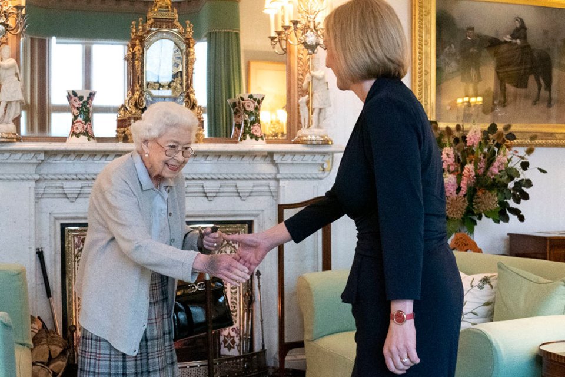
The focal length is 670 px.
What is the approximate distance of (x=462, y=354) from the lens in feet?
7.91

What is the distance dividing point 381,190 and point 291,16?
10.2 ft

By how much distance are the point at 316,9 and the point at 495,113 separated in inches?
65.0

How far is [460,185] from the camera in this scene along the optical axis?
4.16 metres

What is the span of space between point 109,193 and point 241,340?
2.38m

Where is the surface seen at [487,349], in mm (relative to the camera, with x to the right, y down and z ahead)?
(710, 559, 2314)

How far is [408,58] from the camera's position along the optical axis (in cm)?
168

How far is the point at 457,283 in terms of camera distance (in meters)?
1.64

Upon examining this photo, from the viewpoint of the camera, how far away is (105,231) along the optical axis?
7.59 feet

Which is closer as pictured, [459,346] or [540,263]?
[459,346]

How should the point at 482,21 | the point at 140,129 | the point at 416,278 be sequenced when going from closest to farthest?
the point at 416,278 → the point at 140,129 → the point at 482,21

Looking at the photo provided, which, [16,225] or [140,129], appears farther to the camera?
[16,225]

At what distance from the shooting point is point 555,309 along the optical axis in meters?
2.79

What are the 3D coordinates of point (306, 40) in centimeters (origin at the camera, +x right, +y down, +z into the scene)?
(15, -92, 414)

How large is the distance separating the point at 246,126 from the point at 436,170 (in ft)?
8.94

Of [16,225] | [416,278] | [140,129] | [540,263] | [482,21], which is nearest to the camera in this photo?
[416,278]

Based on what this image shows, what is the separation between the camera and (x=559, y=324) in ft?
8.31

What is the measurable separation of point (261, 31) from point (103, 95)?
3.67 ft

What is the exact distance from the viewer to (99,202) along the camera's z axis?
2299 mm

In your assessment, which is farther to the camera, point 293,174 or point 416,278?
point 293,174

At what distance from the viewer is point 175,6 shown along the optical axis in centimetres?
434

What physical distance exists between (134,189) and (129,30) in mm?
2246

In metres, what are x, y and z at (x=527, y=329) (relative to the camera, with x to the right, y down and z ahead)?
(0.89, 0.51, 2.43)
